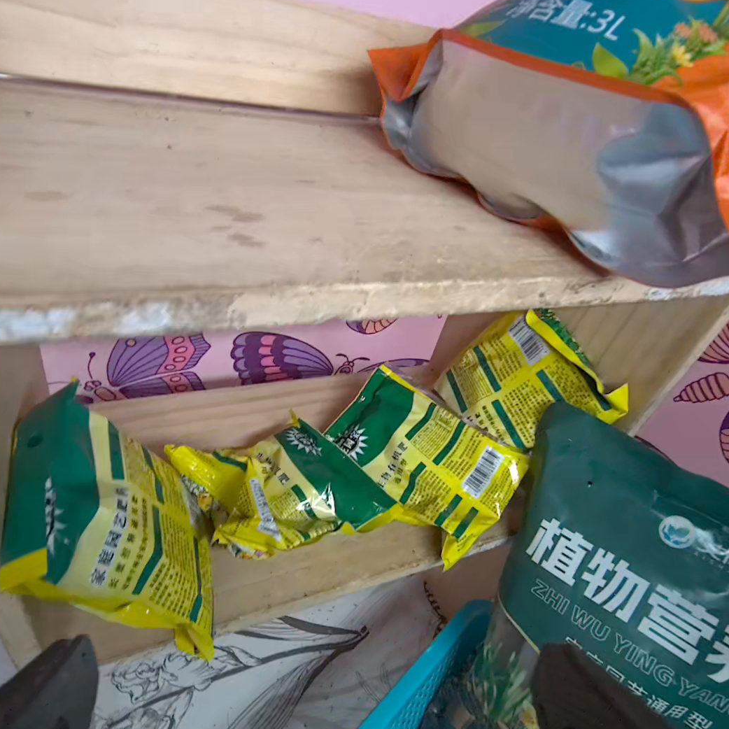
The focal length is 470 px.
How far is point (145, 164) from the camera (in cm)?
19.6
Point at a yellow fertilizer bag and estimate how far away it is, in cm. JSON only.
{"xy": [106, 541], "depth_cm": 21.1}
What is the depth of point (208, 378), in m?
0.619
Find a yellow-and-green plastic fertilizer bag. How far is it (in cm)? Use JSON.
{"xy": [451, 474], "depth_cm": 35.3}
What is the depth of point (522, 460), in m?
0.360
